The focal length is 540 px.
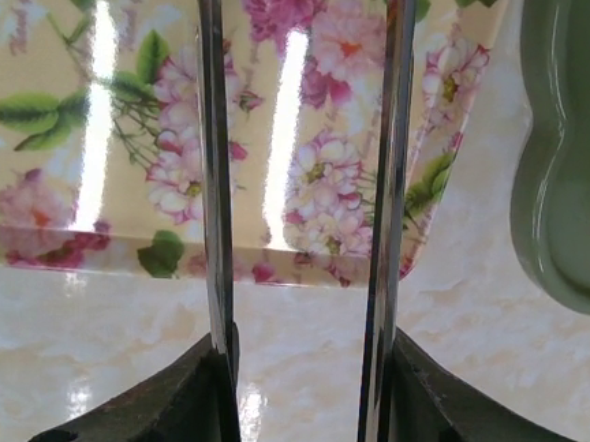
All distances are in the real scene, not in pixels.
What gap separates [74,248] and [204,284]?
5.9cm

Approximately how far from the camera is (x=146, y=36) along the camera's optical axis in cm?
19.9

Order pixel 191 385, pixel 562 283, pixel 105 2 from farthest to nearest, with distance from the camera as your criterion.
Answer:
pixel 562 283, pixel 105 2, pixel 191 385

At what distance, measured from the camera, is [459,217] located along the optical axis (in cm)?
26.6

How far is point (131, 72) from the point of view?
20.4 cm

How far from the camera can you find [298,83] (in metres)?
0.217

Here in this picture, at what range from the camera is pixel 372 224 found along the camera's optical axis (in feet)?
0.831

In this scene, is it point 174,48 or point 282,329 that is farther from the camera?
point 282,329

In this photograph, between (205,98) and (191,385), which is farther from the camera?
(205,98)

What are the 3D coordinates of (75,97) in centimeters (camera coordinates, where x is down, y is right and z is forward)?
(-4.5, -8.0, 20.3)

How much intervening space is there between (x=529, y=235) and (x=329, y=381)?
0.132 m

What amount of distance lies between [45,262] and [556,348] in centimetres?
29.1

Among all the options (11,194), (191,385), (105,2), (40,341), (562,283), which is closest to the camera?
(191,385)

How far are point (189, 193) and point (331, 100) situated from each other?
0.070m

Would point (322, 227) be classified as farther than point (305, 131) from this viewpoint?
Yes

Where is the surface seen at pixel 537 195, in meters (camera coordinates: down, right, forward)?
(-0.012, 0.117, 0.255)

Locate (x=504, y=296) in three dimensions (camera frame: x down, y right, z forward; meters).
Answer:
(0.043, 0.119, 0.295)

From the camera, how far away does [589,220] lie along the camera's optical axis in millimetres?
276

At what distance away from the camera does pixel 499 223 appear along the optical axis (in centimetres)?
27.3

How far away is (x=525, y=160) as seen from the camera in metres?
0.257

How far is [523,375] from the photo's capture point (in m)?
0.327

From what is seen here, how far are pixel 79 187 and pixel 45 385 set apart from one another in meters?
0.106
